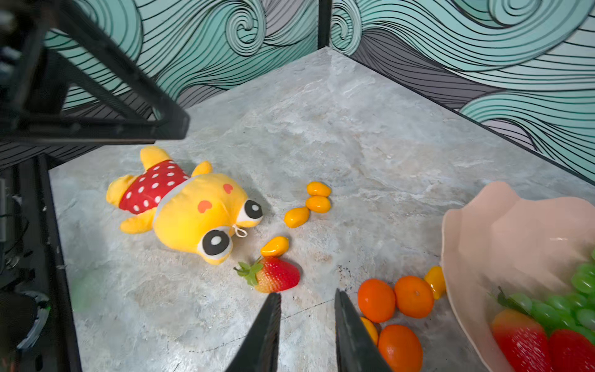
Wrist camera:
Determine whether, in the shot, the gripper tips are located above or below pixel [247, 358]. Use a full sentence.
The gripper tips appear above pixel [247, 358] in the shot.
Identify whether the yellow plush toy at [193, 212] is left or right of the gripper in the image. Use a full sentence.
Horizontally, the yellow plush toy at [193, 212] is offset from the gripper to the left.
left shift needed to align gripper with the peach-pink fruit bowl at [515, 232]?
nope
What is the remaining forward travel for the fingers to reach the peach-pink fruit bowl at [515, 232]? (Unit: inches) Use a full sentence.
Only counting the approach direction, the peach-pink fruit bowl at [515, 232] is forward of the fingertip plane by 6.4 inches.
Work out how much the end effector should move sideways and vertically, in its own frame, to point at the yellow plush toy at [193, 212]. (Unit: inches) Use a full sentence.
The sideways and vertical offset from the gripper's axis to the yellow plush toy at [193, 212] is 5.1 inches left and 2.0 inches down.
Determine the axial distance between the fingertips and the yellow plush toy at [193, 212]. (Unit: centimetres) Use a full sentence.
Counting only the direction the gripper points, the yellow plush toy at [193, 212] is ahead of the jaw tips by 14.3 centimetres.
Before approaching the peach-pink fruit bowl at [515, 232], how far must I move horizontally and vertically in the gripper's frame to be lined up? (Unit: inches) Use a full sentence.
The alignment correction needed for the peach-pink fruit bowl at [515, 232] in the gripper's frame is 11.3 inches right and 3.8 inches down.
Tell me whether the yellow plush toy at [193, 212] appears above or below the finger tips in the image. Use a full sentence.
In the image, the yellow plush toy at [193, 212] is above the finger tips.
